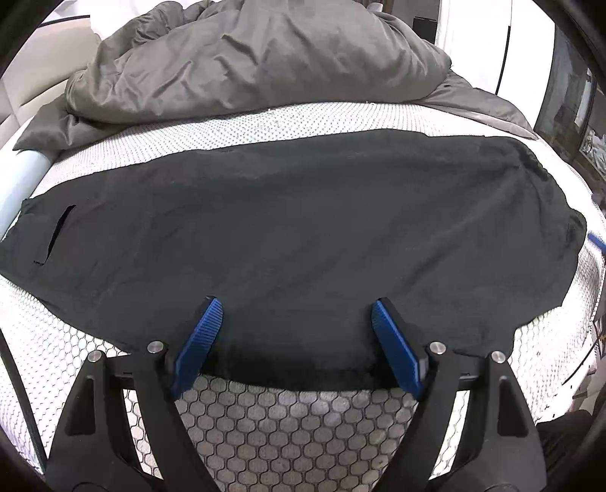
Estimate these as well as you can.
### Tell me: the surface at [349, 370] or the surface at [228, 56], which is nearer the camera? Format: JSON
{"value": "surface at [349, 370]"}

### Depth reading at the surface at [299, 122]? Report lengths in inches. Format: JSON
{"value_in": 15.1}

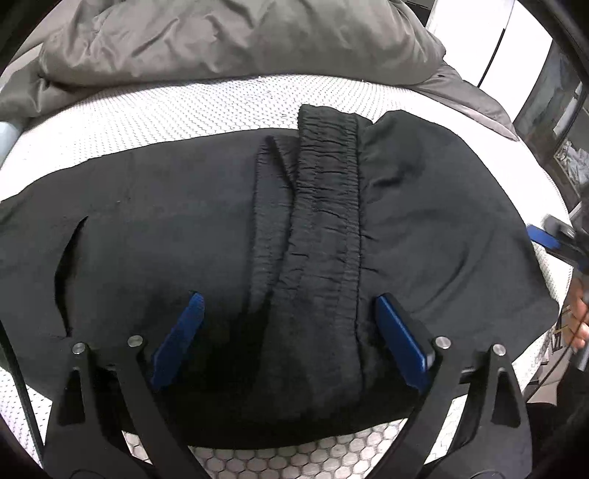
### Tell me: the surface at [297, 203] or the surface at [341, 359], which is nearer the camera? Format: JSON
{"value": "surface at [341, 359]"}

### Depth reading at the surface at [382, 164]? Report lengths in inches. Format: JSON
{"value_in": 6.1}

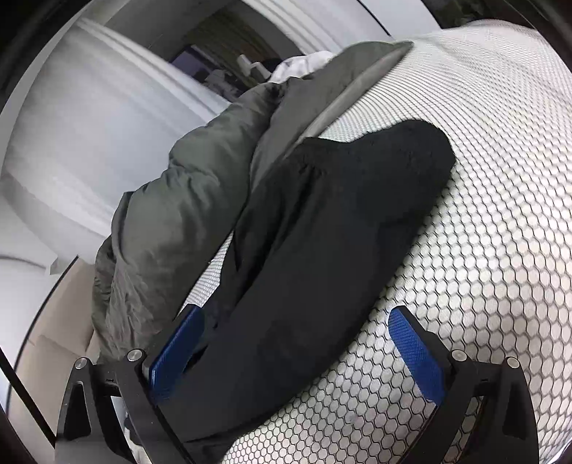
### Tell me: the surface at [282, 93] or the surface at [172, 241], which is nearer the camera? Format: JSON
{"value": "surface at [172, 241]"}

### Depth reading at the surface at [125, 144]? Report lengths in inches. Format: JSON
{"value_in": 55.0}

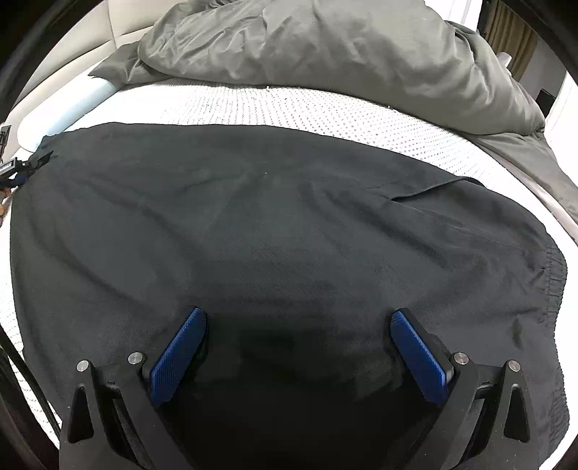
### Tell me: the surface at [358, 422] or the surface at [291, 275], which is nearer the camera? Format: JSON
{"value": "surface at [358, 422]"}

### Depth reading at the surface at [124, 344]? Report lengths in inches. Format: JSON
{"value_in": 3.7}

